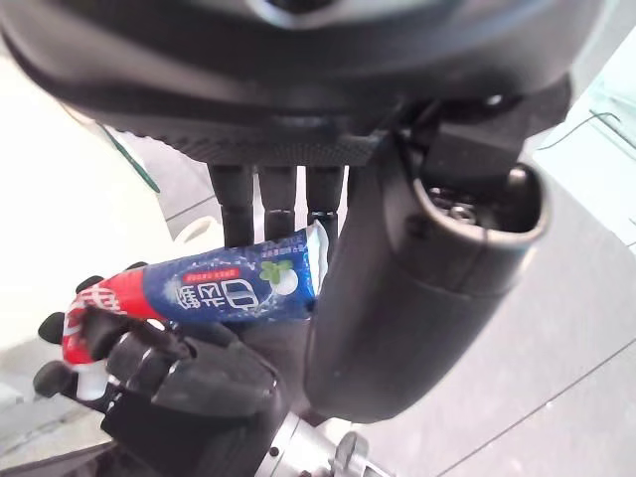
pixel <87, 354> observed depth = 14.8 centimetres
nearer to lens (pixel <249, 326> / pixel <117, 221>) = pixel <249, 326>
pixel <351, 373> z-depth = 8.3 centimetres
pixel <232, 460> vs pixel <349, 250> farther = pixel <232, 460>
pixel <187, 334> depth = 15.4 centimetres
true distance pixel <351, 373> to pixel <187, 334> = 10.5 centimetres
